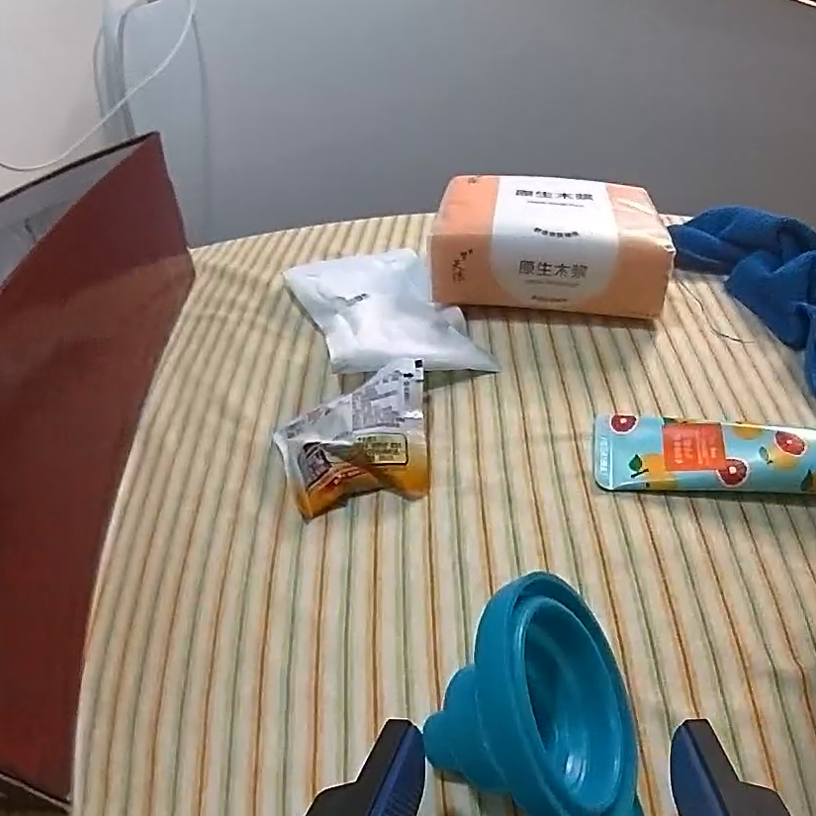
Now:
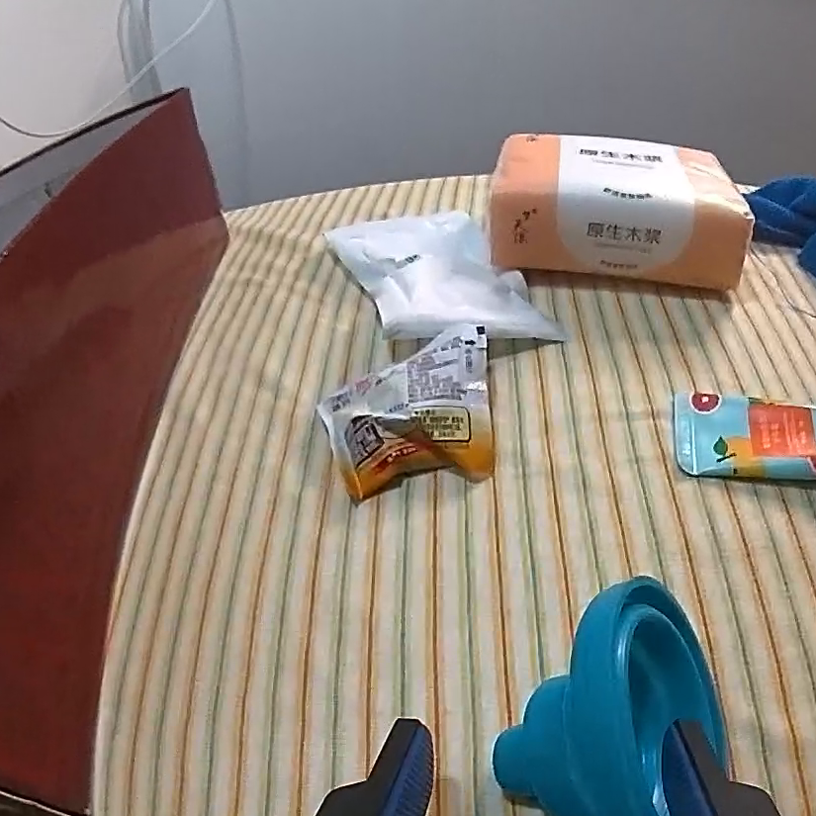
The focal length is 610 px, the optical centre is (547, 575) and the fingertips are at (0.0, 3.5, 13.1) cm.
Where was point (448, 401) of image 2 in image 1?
[388, 428]
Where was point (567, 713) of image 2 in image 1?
[478, 694]
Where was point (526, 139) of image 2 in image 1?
[468, 181]
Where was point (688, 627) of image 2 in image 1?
[593, 620]
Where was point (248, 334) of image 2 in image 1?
[213, 366]
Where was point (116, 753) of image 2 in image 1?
[94, 742]
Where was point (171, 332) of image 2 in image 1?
[143, 363]
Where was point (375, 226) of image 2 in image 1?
[329, 264]
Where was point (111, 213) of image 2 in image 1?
[88, 252]
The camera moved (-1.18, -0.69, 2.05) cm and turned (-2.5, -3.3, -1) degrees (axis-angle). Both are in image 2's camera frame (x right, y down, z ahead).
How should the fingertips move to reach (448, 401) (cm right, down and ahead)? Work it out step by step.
Same point in image 1: (388, 428)
Lens distortion: too large to triangulate
Estimated depth ≈ 17.8 cm
Right of the camera ≈ -3.0 cm
Down from the camera ≈ -5.3 cm
From the fingertips = (right, down, depth) − fingertips = (-3.0, -5.3, 17.8) − (0.0, 3.5, 13.1) = (-3.0, -8.8, 4.7) cm
If I closed now, would that point be between the fingertips? no
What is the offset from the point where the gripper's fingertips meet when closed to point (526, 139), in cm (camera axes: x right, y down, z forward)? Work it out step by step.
Same point in image 1: (468, 181)
Lens distortion: too large to triangulate
Estimated depth ≈ 23.5 cm
Right of the camera ≈ -1.0 cm
Down from the camera ≈ -20.6 cm
From the fingertips = (right, down, depth) − fingertips = (-1.0, -20.6, 23.5) − (0.0, 3.5, 13.1) = (-1.0, -24.1, 10.4) cm
If I closed now, would that point be between the fingertips? no
